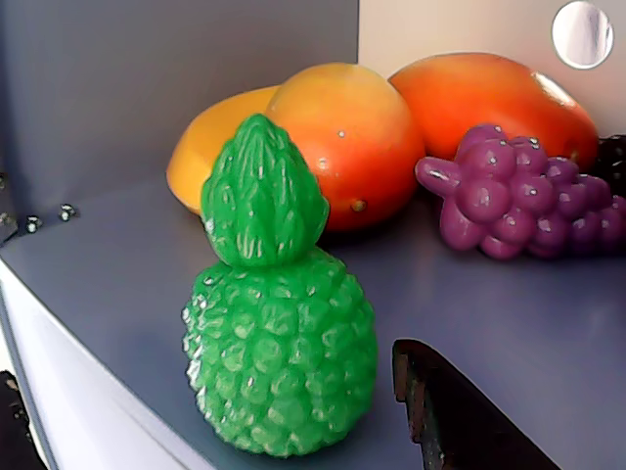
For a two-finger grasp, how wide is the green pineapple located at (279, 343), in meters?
0.036 meters.
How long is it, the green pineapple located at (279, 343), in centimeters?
6.3 centimeters.
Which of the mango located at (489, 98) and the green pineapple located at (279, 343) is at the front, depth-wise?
The green pineapple.
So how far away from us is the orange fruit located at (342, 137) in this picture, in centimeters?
21.7 centimeters.
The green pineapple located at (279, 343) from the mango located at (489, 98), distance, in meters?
0.175 meters.
